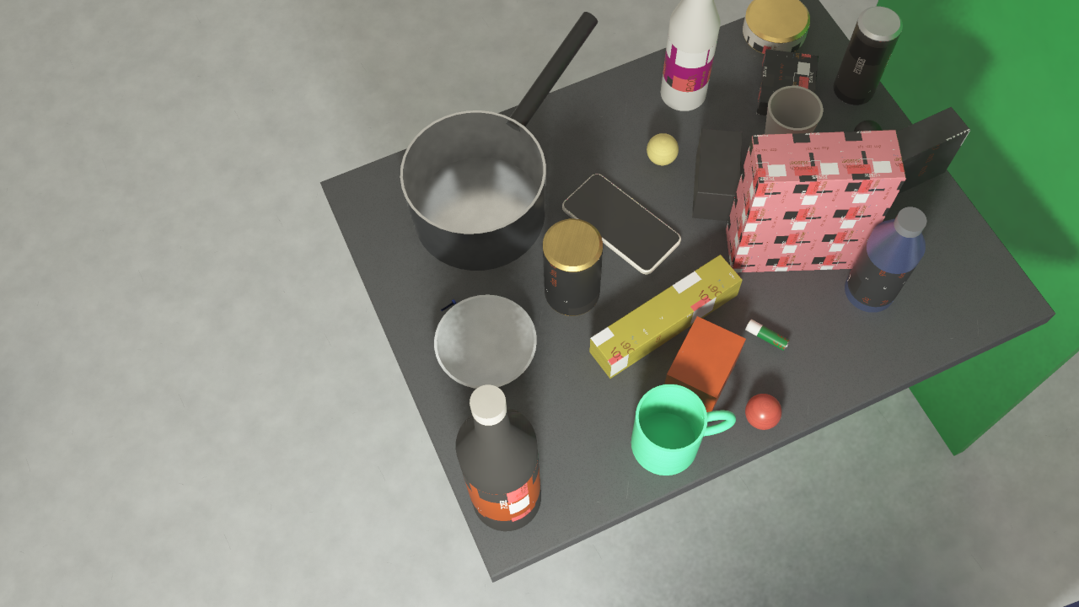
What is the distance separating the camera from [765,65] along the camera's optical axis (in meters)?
1.335

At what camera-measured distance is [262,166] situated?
219.7 cm

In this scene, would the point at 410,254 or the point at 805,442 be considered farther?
the point at 805,442

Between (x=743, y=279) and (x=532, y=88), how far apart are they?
1.125ft

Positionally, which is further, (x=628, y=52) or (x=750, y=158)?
(x=628, y=52)

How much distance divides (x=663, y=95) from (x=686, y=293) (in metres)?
0.306

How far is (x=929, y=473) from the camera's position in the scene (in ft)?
6.148

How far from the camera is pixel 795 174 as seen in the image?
41.70 inches

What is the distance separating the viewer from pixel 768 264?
1219 mm

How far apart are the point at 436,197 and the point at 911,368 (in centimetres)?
60.4

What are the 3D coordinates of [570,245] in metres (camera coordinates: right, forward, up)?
(0.034, 1.120, 0.063)

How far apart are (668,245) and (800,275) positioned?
16.2 cm

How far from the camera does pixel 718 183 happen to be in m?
1.222

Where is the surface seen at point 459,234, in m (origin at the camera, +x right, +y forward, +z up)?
(-0.090, 1.164, 0.078)

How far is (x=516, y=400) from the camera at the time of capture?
46.19 inches

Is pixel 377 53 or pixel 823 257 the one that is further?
pixel 377 53

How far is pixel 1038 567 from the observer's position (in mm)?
1797
